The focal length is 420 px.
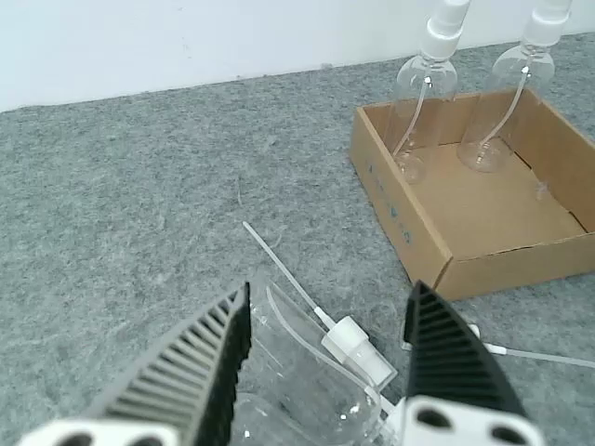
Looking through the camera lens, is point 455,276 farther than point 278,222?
No

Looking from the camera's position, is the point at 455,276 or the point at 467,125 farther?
the point at 467,125

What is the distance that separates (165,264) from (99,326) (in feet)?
0.200

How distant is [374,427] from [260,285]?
11.9 centimetres

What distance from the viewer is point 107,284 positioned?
0.302m

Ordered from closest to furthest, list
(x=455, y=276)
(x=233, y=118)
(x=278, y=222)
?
(x=455, y=276) → (x=278, y=222) → (x=233, y=118)

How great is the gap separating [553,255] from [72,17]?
0.450 metres

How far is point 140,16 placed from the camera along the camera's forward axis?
16.08 inches

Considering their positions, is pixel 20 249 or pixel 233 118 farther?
pixel 233 118

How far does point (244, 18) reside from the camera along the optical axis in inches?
17.26

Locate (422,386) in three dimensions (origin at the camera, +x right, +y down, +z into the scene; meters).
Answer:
(0.026, 0.034, 0.089)

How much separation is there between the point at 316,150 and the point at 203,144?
107 millimetres

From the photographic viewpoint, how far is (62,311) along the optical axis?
28.7 centimetres

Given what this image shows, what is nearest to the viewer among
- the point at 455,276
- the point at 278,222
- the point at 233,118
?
the point at 455,276

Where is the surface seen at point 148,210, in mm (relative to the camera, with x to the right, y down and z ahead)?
(-123, -14, 346)

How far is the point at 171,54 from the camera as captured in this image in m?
0.444

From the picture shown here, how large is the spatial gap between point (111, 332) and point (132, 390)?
0.704 ft

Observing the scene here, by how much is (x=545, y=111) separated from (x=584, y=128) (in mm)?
108

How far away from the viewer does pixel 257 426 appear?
243mm

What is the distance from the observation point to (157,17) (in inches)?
16.29

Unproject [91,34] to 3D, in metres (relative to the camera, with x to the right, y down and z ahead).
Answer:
(-0.199, -0.186, 0.407)

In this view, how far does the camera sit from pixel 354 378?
256mm

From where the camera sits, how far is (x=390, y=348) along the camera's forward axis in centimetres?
27.9
